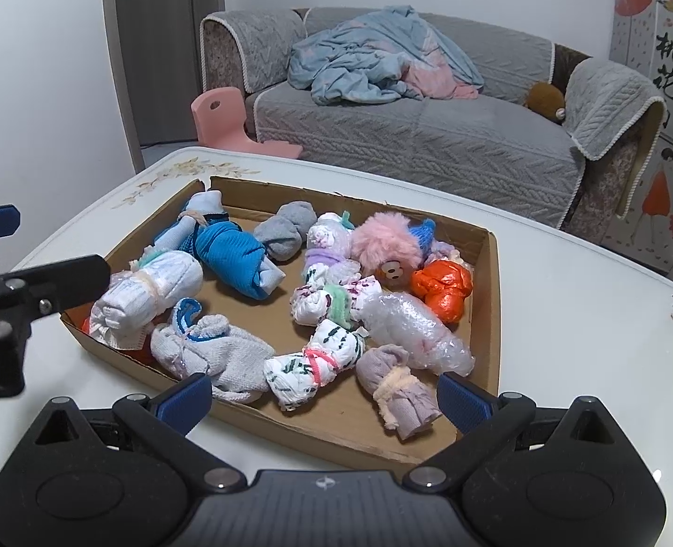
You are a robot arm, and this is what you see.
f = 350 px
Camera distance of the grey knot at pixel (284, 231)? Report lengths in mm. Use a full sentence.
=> The z-distance from the camera to the grey knot at pixel (284, 231) is 309 mm.
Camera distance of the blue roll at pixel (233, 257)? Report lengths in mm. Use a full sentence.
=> The z-distance from the camera to the blue roll at pixel (233, 257) is 268 mm.
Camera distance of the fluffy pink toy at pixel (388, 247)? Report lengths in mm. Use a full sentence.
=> The z-distance from the camera to the fluffy pink toy at pixel (388, 247) is 268 mm.
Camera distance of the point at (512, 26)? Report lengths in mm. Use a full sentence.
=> The z-distance from the camera to the point at (512, 26) is 1128 mm.
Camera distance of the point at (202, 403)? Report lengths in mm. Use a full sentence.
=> The z-distance from the camera to the point at (202, 403) is 113 mm.
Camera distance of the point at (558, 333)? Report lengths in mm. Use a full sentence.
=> The z-distance from the camera to the point at (558, 333) is 274 mm.
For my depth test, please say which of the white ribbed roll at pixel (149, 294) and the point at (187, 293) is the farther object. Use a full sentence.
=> Comparing the white ribbed roll at pixel (149, 294) with the point at (187, 293), the object at greater depth is the point at (187, 293).
